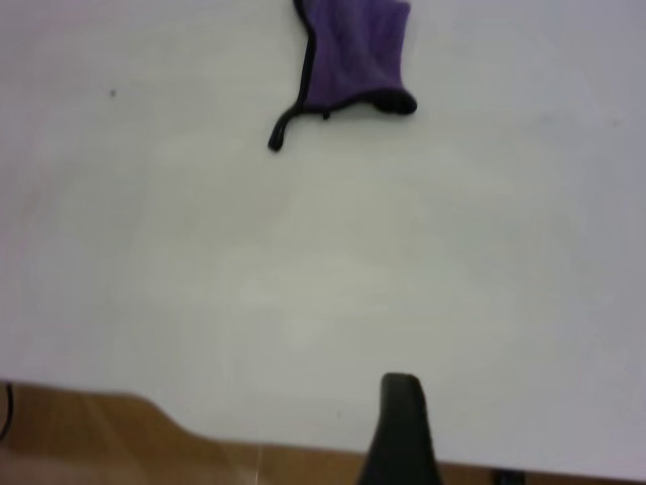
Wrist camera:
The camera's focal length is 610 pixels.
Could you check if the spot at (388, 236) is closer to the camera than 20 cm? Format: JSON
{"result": false}
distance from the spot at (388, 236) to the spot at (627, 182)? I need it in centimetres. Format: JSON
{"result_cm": 20.5}
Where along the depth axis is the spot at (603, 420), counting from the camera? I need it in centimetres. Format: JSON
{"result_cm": 44.6}
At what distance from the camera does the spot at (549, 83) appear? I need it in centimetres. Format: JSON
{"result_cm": 54.3}
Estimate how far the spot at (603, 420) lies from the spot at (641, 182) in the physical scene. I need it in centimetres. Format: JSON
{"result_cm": 20.0}
